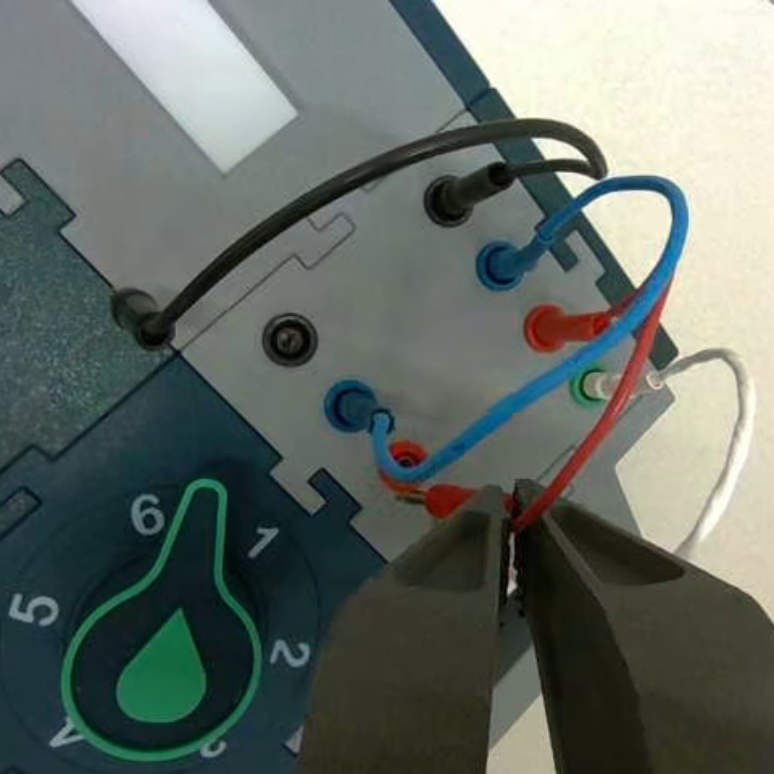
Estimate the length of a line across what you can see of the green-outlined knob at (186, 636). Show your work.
True size: about 3.8 cm
Edge pixels: (124, 588), (255, 690)
Apparent size = sqrt((255 - 124)^2 + (690 - 588)^2) = 166 px
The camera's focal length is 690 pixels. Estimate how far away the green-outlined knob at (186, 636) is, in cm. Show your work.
Depth = focal length * true size / apparent size = 690 * 3.8 / 166 = 15.8 cm
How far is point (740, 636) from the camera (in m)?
0.07
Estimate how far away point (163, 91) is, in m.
0.16
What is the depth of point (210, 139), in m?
0.16
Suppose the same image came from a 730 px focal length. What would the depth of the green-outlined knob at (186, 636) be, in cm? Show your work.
Depth = focal length * true size / apparent size = 730 * 3.8 / 166 = 16.7 cm
